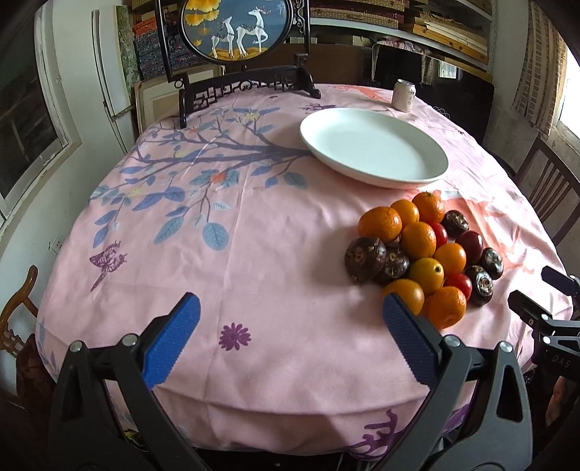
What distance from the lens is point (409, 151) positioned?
0.344 meters

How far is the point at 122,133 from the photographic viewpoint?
105.9cm

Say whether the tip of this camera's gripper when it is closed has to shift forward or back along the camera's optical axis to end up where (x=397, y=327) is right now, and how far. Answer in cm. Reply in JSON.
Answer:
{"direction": "back", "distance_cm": 4.0}

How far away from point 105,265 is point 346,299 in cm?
27.7

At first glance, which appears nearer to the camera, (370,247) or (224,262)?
(370,247)

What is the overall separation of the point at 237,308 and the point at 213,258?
60mm

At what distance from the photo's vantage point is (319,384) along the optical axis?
0.435 feet

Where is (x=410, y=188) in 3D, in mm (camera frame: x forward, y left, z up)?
(257, -158, 54)

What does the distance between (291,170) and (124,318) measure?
27.9 cm

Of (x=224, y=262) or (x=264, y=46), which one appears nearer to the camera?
(x=224, y=262)

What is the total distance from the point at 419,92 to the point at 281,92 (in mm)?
2315

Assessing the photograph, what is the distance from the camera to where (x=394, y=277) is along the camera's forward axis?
6.97 inches

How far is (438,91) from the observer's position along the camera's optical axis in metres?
1.611

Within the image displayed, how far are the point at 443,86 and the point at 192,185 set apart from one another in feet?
8.480

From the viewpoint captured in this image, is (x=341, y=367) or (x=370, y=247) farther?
(x=370, y=247)

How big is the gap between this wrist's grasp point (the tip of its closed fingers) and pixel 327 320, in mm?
64

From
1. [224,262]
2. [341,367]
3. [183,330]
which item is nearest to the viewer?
[183,330]

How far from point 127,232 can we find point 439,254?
0.368 m

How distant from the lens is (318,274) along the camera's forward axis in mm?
201

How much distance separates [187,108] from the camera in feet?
1.585

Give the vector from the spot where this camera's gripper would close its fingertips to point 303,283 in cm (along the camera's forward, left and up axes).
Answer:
(6.5, -1.3, -1.3)

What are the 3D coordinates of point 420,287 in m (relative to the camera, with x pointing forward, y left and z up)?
(0.161, -0.111, -0.048)

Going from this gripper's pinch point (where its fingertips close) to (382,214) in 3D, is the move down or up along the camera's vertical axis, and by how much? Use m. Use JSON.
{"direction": "up", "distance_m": 0.050}

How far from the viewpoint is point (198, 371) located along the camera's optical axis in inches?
5.40

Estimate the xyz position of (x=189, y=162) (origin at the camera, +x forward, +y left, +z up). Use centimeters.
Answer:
(33.9, 17.0, 11.5)

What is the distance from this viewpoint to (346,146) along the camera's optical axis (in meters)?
0.344

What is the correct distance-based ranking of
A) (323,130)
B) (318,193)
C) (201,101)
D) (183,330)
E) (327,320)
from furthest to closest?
(201,101) → (323,130) → (318,193) → (327,320) → (183,330)
